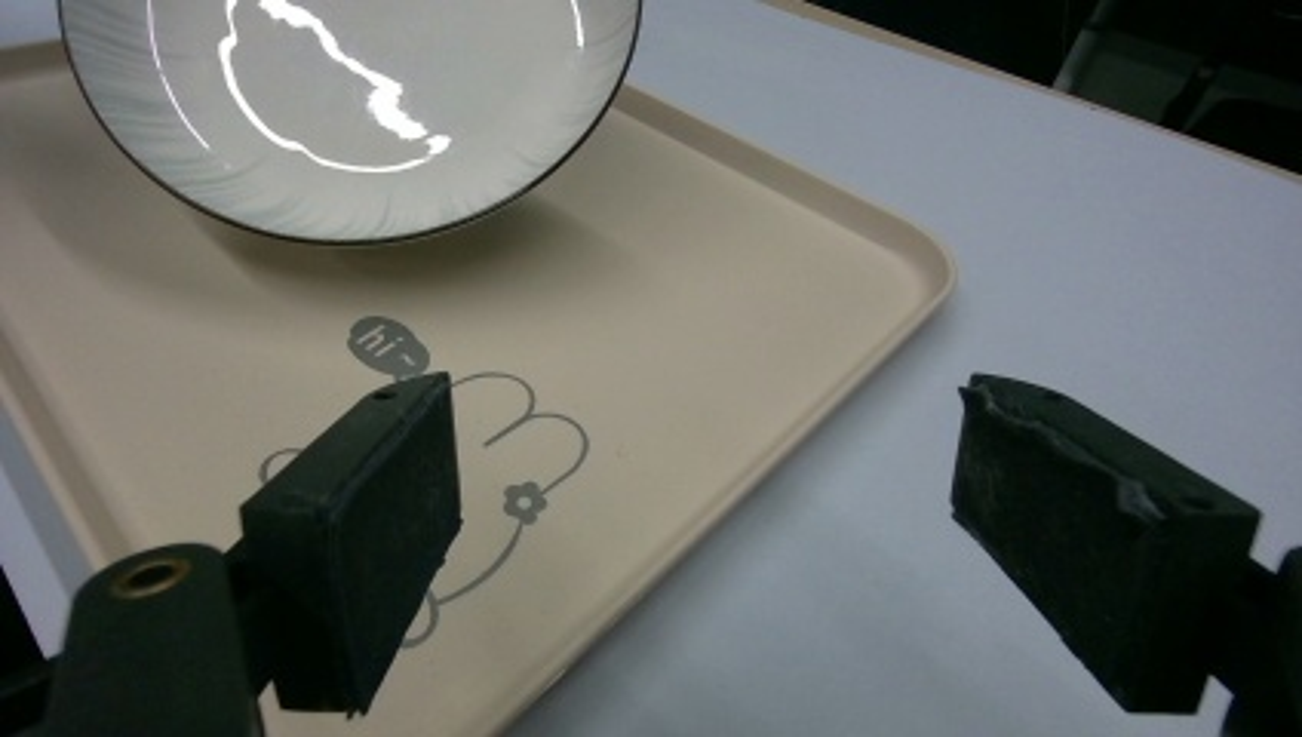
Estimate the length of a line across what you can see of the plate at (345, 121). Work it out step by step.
Physical size ≈ 16.2 cm
Edges: (102, 121), (597, 121)
Size in the image = 597 − 102 = 495 px
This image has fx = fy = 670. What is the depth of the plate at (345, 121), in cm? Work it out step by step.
Distance from the camera = focal length × physical size / size in the image = 670 × 16.2 / 495 = 21.9 cm
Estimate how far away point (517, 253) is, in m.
0.246
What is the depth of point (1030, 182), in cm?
32.2
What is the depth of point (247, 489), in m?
0.168
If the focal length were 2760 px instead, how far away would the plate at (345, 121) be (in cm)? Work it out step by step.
Distance from the camera = focal length × physical size / size in the image = 2760 × 16.2 / 495 = 90.3 cm
